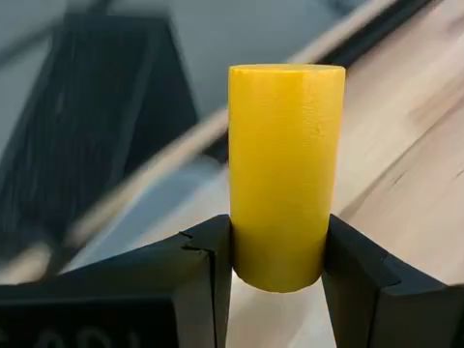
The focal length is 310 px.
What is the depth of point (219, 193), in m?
0.271
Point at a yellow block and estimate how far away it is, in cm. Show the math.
Pixel: (284, 174)
Endpoints: (229, 176), (333, 179)
Size in the image = sqrt((333 - 229)^2 + (179 - 176)^2) = 104 px
Actual size: about 2.8 cm
Distance from the camera = focal length * actual size / size in the image = 310 * 2.8 / 104 = 8.3 cm
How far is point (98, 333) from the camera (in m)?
0.036
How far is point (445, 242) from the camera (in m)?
0.251
